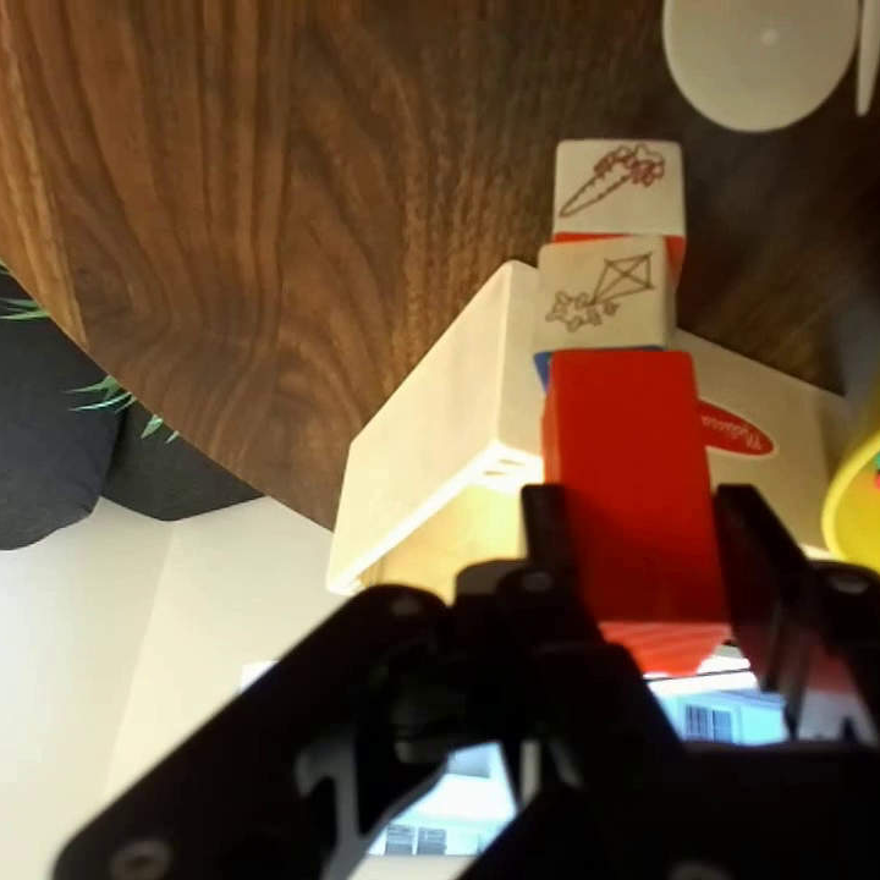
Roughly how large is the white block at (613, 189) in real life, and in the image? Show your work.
Real size ≈ 2.9 cm
Edges: (555, 189), (683, 189)
Size in the image = 683 − 555 = 128 px
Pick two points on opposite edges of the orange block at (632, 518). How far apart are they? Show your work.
Real size ≈ 6.3 cm
Edges: (611, 350), (652, 671)
Size in the image = √((652 − 611)² + (671 − 350)²) = 324 px
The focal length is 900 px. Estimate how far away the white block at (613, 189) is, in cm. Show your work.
Distance from the camera = focal length × real size ÷ size in the image = 900 × 2.9 ÷ 128 = 20.4 cm
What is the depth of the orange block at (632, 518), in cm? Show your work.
Distance from the camera = focal length × real size ÷ size in the image = 900 × 6.3 ÷ 324 = 17.5 cm
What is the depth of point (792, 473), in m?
0.27
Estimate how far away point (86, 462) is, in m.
1.30
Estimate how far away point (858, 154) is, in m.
0.21
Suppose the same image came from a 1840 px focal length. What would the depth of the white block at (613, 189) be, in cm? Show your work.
Distance from the camera = focal length × real size ÷ size in the image = 1840 × 2.9 ÷ 128 = 41.7 cm
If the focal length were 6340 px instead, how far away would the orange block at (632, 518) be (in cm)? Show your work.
Distance from the camera = focal length × real size ÷ size in the image = 6340 × 6.3 ÷ 324 = 123.3 cm
